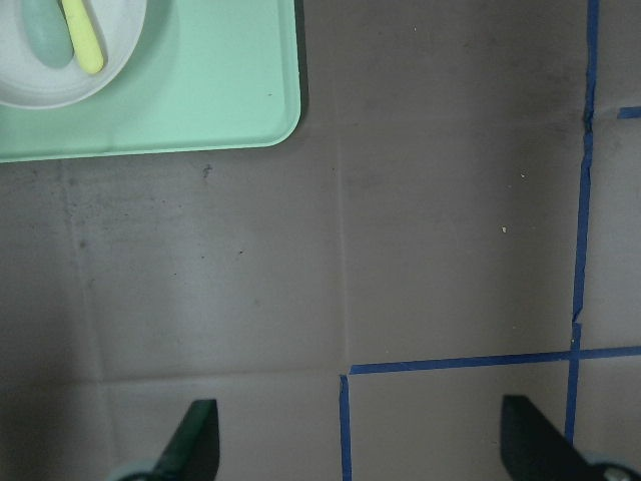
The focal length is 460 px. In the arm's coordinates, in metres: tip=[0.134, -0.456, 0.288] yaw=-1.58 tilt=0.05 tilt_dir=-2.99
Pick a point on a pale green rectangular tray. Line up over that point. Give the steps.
Pale green rectangular tray: pixel (207, 80)
Going straight down, the gripper lands at: (333, 257)
Error right in the picture ≈ -0.109 m
Error up in the picture ≈ 0.165 m
Picture right, in the arm's axes = (cos(yaw), sin(yaw)) = (cos(-1.58), sin(-1.58)) = (-0.009, -1.000)
Picture up, in the arm's axes = (-sin(yaw), cos(yaw)) = (1.000, -0.009)
Move = error right × picture right + error up × picture up = -0.109 × (-0.009, -1.000) + 0.165 × (1.000, -0.009) = (0.166, 0.108) m
Target = tip + move = (0.134, -0.456) + (0.166, 0.108) = (0.300, -0.348) m
Distance to move = √(0.166² + 0.108²) = 0.198 m
Already lined up (within 0.02 m)? 0.198 ≥ 0.02, so no
